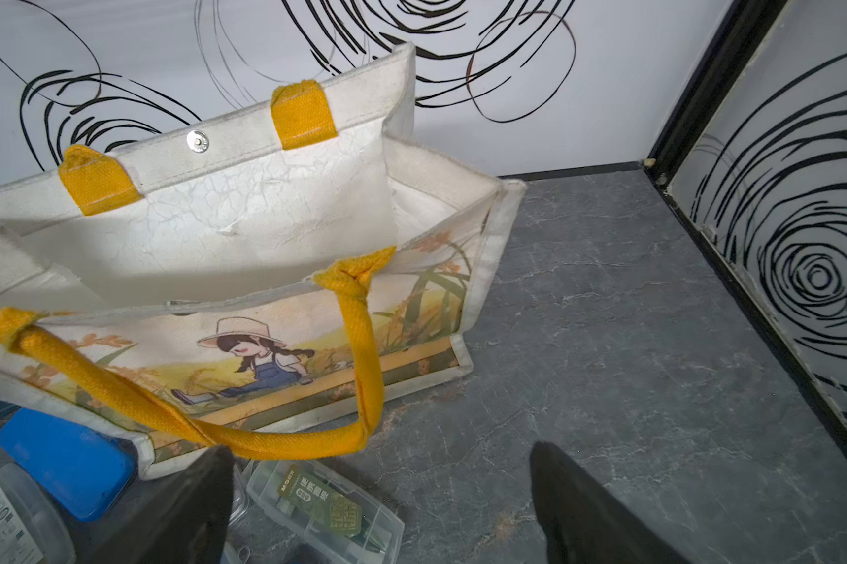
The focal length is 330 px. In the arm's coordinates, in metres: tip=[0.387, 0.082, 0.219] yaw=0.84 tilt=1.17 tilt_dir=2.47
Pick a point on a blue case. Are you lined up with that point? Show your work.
Blue case: at (75, 461)
Where the gripper would land, going straight down: (416, 531)
Gap right in the picture: about -0.312 m
Gap up in the picture: about 0.047 m
Picture right, in the arm's axes = (cos(yaw), sin(yaw)) = (cos(0.84), sin(0.84)) = (0.667, 0.745)
Picture up, in the arm's axes = (-sin(yaw), cos(yaw)) = (-0.745, 0.667)
Move = gap right * picture right + gap up * picture up = -0.312 * (0.667, 0.745) + 0.047 * (-0.745, 0.667) = (-0.243, -0.201) m
Goal = tip + move = (0.387, 0.082) + (-0.243, -0.201) = (0.144, -0.119) m
Distance to move = sqrt((-0.243)^2 + (-0.201)^2) = 0.315 m
Lined up (within 0.02 m)? 0.315 >= 0.02, so no
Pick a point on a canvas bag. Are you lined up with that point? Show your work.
Canvas bag: at (134, 289)
Where the gripper would land, going straight down: (416, 531)
Gap right in the picture: about -0.202 m
Gap up in the picture: about 0.129 m
Picture right, in the arm's axes = (cos(yaw), sin(yaw)) = (cos(0.84), sin(0.84)) = (0.667, 0.745)
Picture up, in the arm's axes = (-sin(yaw), cos(yaw)) = (-0.745, 0.667)
Move = gap right * picture right + gap up * picture up = -0.202 * (0.667, 0.745) + 0.129 * (-0.745, 0.667) = (-0.231, -0.064) m
Goal = tip + move = (0.387, 0.082) + (-0.231, -0.064) = (0.156, 0.018) m
Distance to move = sqrt((-0.231)^2 + (-0.064)^2) = 0.240 m
Lined up (within 0.02 m)? 0.240 >= 0.02, so no
